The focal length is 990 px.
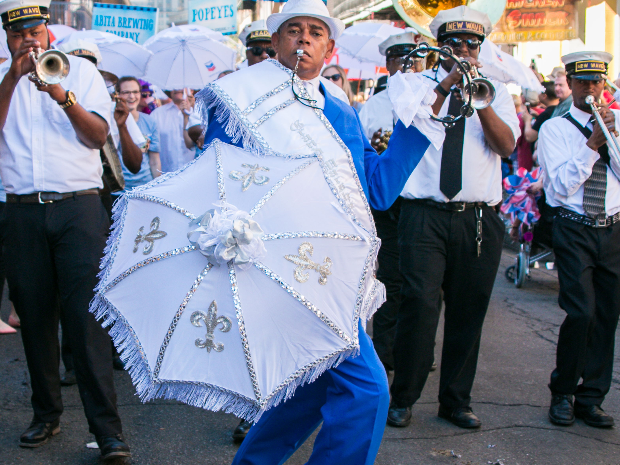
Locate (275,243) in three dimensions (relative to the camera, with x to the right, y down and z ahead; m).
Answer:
(-0.11, 0.03, 3.11)

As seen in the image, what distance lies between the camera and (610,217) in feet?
17.2

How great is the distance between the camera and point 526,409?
5.54m

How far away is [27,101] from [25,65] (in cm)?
34

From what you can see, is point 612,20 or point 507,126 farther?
point 612,20

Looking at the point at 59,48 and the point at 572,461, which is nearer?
the point at 572,461

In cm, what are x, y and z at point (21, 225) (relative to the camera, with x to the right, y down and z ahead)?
(-135, -3, 453)

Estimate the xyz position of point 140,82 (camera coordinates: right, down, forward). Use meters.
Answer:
(-1.77, -1.57, 10.20)

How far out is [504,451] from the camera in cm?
478

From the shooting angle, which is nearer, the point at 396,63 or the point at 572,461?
the point at 572,461

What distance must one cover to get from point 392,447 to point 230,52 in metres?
7.46

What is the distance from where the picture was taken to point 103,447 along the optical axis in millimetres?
4420

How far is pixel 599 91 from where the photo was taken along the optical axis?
5299 millimetres

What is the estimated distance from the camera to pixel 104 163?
5084 mm

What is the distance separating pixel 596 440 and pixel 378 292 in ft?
6.90

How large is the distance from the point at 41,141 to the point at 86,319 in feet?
2.82

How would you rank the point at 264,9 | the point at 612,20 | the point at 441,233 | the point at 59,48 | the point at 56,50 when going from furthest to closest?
the point at 264,9, the point at 612,20, the point at 59,48, the point at 441,233, the point at 56,50

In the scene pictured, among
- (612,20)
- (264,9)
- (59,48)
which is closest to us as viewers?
(59,48)

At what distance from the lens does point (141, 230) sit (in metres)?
3.29

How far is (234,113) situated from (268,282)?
732mm

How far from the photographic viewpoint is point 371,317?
4.36m

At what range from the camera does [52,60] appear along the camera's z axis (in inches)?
167

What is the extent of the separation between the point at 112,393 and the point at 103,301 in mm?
1289
